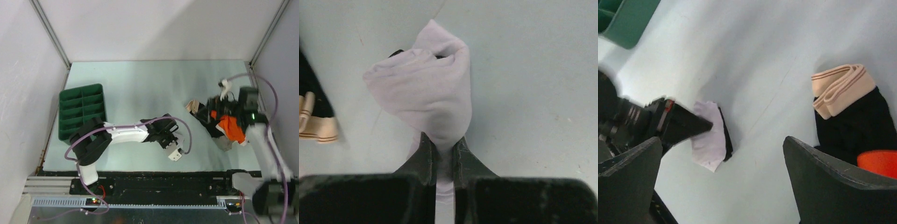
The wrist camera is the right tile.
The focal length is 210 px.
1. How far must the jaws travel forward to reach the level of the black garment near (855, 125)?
80mm
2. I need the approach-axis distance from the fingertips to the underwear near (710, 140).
117mm
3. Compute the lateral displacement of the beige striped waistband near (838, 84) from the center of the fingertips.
155mm to the right
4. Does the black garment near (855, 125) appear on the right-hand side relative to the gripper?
yes
